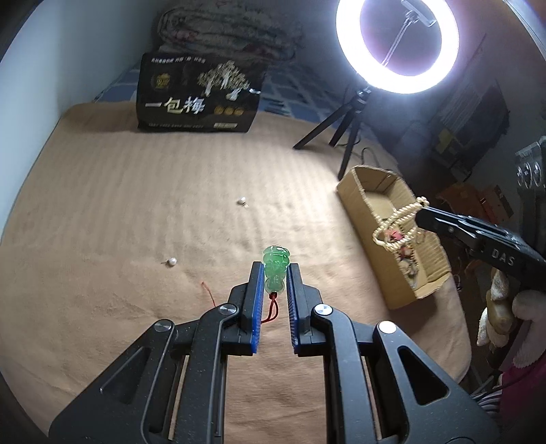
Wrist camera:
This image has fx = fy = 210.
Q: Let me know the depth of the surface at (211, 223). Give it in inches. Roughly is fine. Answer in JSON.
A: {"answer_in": 11}
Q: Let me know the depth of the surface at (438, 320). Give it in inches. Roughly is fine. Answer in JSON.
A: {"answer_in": 12}
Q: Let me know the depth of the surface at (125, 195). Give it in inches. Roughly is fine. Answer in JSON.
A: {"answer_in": 10}
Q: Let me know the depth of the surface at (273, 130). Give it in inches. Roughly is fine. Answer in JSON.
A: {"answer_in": 18}
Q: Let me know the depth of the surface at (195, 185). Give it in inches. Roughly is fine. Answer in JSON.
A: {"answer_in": 12}
